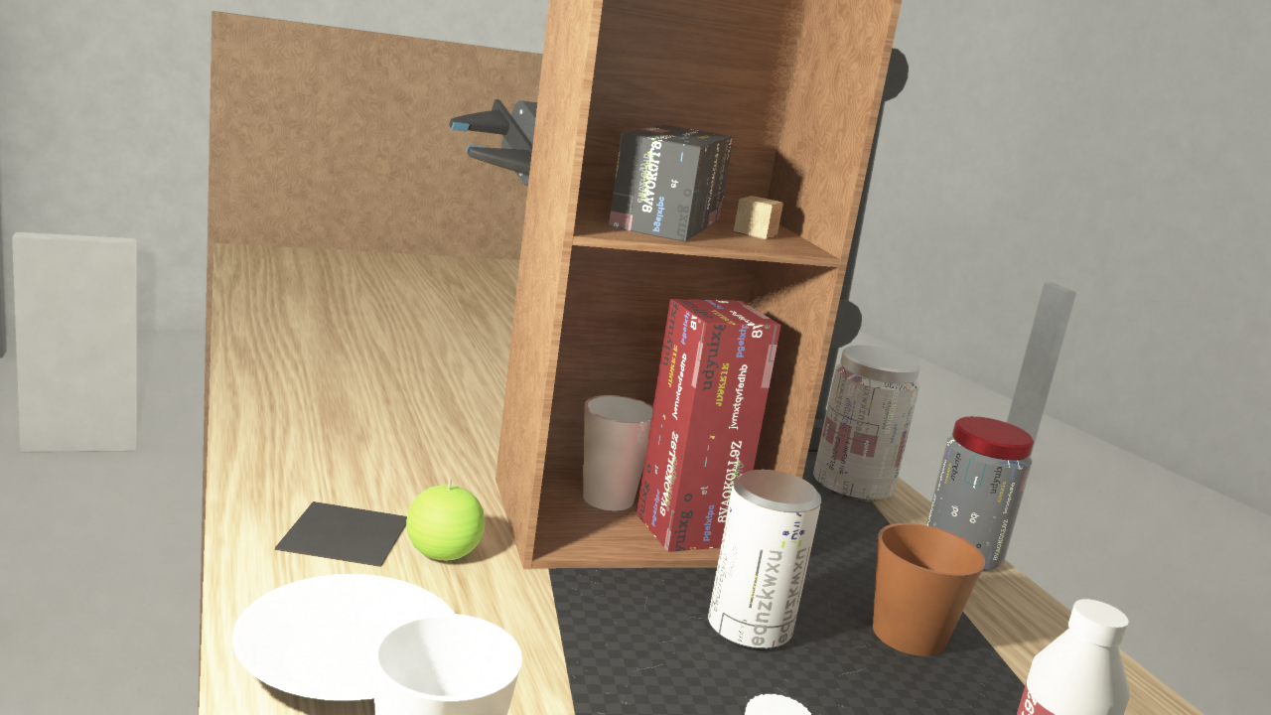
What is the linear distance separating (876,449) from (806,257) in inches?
11.95

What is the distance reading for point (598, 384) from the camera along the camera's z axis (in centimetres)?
100.7

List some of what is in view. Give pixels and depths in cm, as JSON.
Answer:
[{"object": "block", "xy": [758, 216], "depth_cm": 87.5}, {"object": "bottle", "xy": [1080, 666], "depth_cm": 61.6}]

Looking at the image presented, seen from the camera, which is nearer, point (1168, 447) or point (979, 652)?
point (979, 652)

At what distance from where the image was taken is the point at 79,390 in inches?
114.51

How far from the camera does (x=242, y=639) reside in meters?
0.69

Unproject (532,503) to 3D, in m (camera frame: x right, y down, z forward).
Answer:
(-0.082, 0.116, 0.845)

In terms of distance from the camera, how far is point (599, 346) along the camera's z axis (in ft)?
3.26

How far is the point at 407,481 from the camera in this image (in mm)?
985

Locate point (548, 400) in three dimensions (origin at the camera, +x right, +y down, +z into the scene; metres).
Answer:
(-0.067, 0.033, 0.819)

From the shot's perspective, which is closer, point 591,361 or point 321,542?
point 321,542

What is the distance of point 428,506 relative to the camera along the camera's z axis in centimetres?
83.5

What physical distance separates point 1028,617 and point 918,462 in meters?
2.99

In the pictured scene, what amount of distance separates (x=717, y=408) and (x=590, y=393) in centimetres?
17.0

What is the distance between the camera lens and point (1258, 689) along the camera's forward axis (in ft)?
8.71

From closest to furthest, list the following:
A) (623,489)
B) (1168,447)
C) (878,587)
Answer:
(878,587)
(623,489)
(1168,447)

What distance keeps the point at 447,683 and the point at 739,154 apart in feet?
1.81

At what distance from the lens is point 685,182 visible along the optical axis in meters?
0.81
